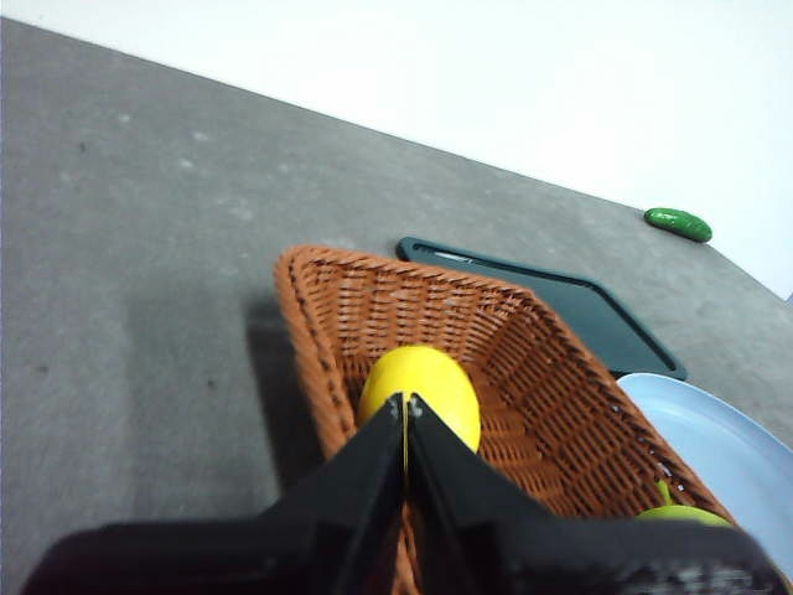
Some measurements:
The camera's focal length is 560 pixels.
1. How far to the side of the end effector does the lemon located at (414,368) lie?
right: 0.4 cm
2. How far to the side of the end effector does the plate located at (745,465) lie?
right: 26.8 cm
3. How far to the side of the end effector does the basket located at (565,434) lie?
right: 9.4 cm
4. How far vertically does the basket sit from the gripper's forward line, in the gripper's own frame?
down: 12.1 cm
5. How big a vertical shift, in the end effector's frame, aims the gripper at the plate located at (745,465)?
down: 20.9 cm
6. Along the gripper's pointing direction, how far is the fingertip plane from the basket?
approximately 16.9 cm
